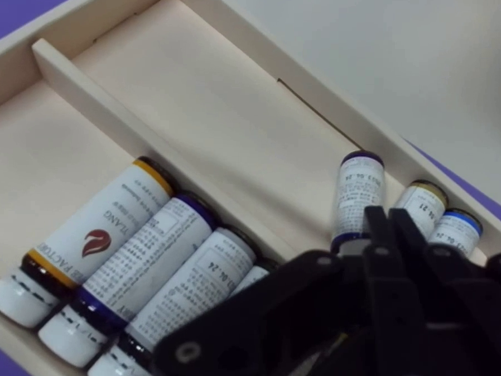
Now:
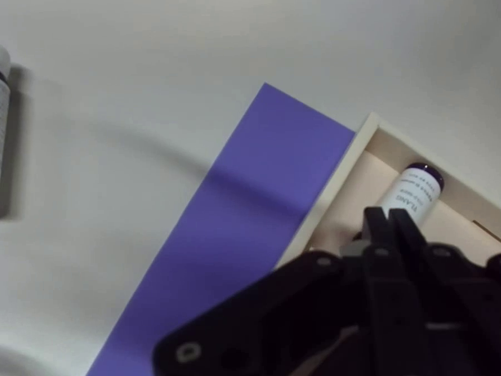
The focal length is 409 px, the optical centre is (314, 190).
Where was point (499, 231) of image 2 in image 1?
[300, 90]
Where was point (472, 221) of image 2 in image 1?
[278, 80]
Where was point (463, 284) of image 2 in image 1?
on the gripper
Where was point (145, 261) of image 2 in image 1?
out of view
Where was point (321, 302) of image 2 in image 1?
on the gripper
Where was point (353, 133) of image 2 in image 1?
out of view
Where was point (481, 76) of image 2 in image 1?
out of view
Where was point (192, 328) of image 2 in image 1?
on the gripper
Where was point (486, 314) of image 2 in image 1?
on the gripper
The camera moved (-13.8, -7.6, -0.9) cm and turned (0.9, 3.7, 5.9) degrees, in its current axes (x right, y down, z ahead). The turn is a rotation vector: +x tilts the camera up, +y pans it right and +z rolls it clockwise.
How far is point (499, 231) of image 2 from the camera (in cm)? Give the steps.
Match in image 1: (300, 90)
Lens distortion: small
With the camera's turn undone = (300, 90) rotated by (-0.9, -3.7, -5.9) degrees = (264, 100)
Shift in x = 264 - 499 = -235 px
Pixels from centre = 264 - 314 = -50 px
Depth = (focal length · move right - pixels from centre · move ahead) / shift = (409 · (-13.8) - (-50) · (-0.9)) / (-235) = (-5644.2 - 45) / (-235) = -5689.2 / (-235) = 24.2 cm
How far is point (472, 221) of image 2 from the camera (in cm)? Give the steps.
Match in image 1: (278, 80)
Lens distortion: small
With the camera's turn undone = (278, 80) rotated by (-0.9, -3.7, -5.9) degrees = (241, 92)
Shift in x = 241 - 472 = -231 px
Pixels from centre = 241 - 314 = -73 px
Depth = (focal length · move right - pixels from centre · move ahead) / shift = (409 · (-13.8) - (-73) · (-0.9)) / (-231) = (-5644.2 - 65.7) / (-231) = -5709.9 / (-231) = 24.7 cm
